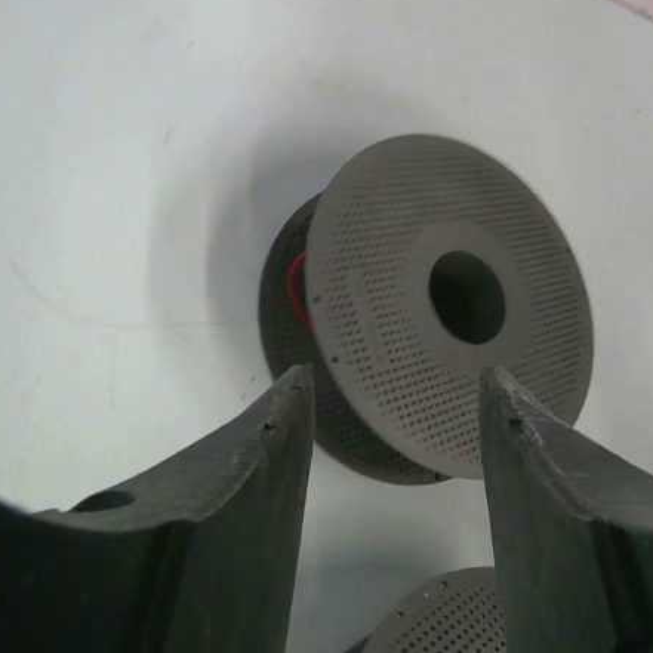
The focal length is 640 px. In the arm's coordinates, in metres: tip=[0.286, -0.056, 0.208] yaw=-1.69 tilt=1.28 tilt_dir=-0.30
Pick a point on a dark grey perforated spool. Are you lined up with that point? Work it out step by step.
Dark grey perforated spool: at (424, 208)
Where the gripper would land if it went straight down: (184, 463)
Gap right in the image ≈ 0.100 m
Gap up in the image ≈ 0.138 m
Image right, in the arm's axes = (cos(yaw), sin(yaw)) = (cos(-1.69), sin(-1.69)) = (-0.119, -0.993)
Image up, in the arm's axes = (-sin(yaw), cos(yaw)) = (0.993, -0.119)
Move = gap right × image right + gap up × image up = 0.100 × (-0.119, -0.993) + 0.138 × (0.993, -0.119) = (0.125, -0.116) m
Goal = tip + move = (0.286, -0.056) + (0.125, -0.116) = (0.411, -0.172) m
Length of the move = √(0.125² + (-0.116)²) = 0.171 m
Lined up (within 0.02 m)? 0.171 ≥ 0.02, so no
